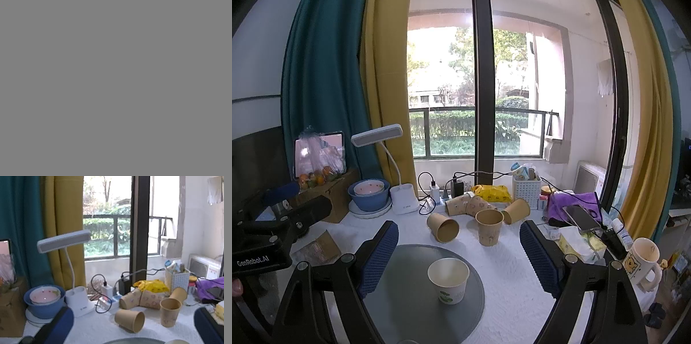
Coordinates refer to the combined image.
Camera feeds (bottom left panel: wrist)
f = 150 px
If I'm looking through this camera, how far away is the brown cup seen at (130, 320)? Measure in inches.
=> 17.3 inches
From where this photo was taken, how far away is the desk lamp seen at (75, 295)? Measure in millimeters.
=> 541 millimeters
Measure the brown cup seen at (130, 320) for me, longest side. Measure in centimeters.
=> 10.1 centimeters
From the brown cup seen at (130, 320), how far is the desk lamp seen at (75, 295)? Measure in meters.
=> 0.243 meters
